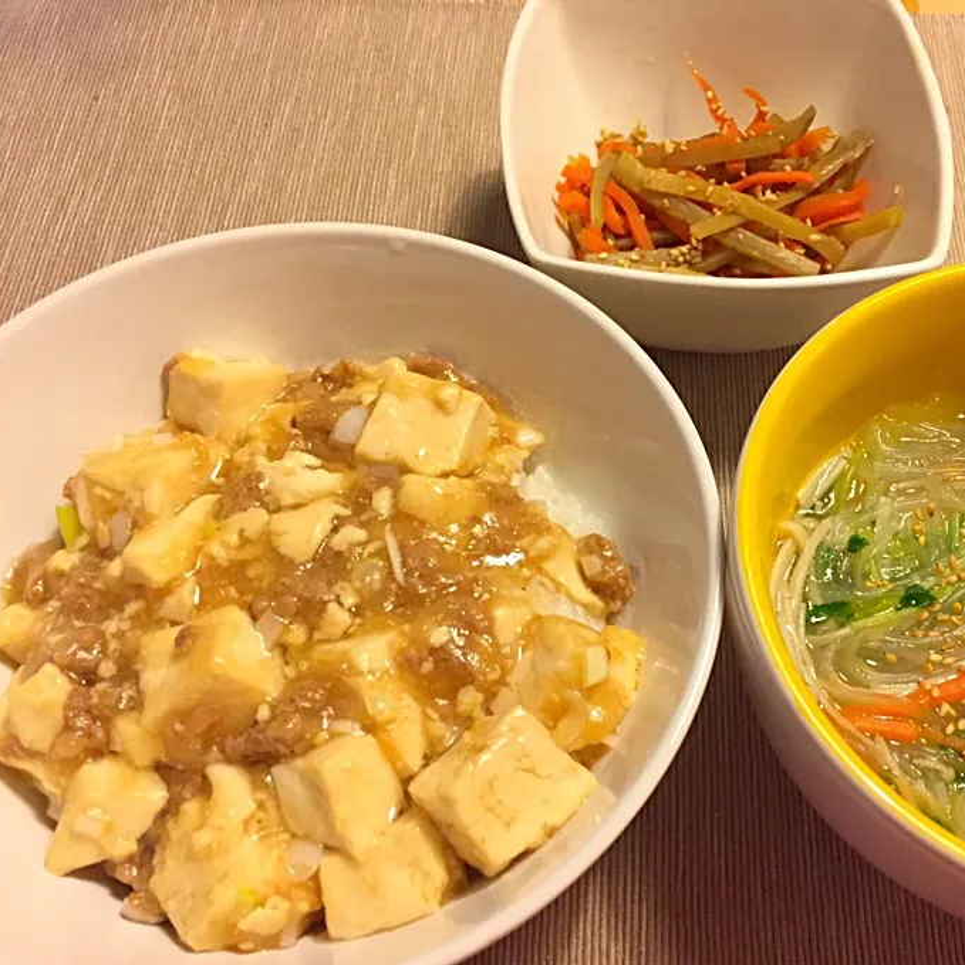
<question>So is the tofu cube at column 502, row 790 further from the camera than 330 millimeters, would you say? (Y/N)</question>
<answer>N</answer>
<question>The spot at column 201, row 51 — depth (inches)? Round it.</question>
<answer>14</answer>
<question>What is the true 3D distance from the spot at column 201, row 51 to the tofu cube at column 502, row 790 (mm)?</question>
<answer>255</answer>
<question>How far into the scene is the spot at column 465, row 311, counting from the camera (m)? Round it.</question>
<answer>0.28</answer>
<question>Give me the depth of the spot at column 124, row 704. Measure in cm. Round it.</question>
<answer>23</answer>
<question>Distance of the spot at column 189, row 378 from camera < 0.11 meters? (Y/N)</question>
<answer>N</answer>
